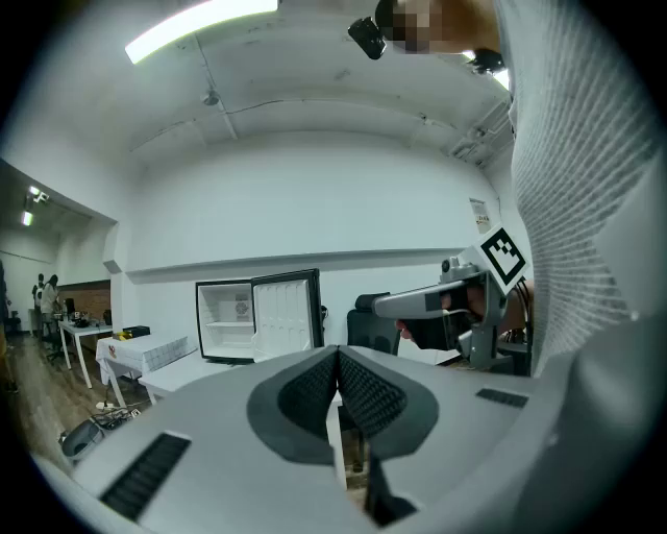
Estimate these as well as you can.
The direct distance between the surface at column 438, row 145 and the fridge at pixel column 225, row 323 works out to 331.4 centimeters.
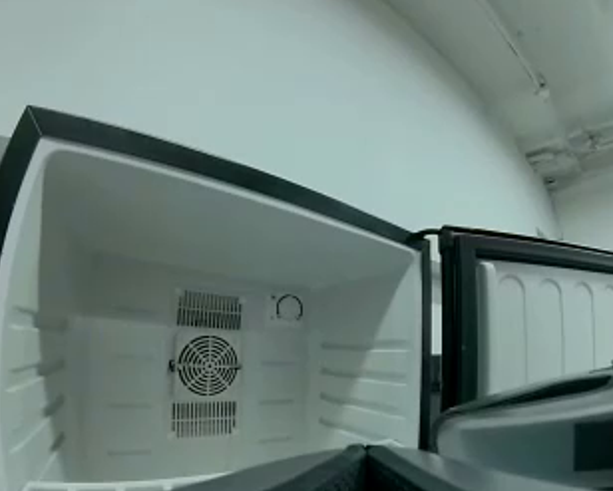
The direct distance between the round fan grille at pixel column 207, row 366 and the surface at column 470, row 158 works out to 189.1 centimeters.
